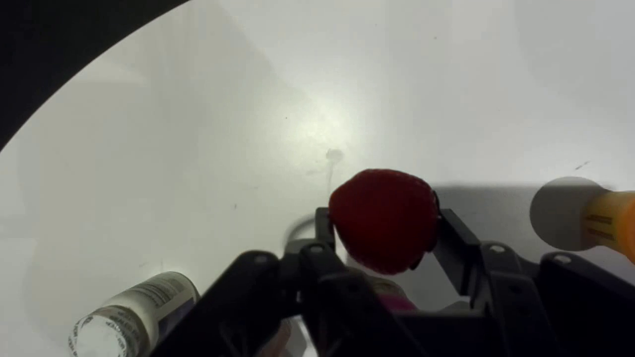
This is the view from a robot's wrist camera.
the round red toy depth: 15 cm
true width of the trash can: Not in view
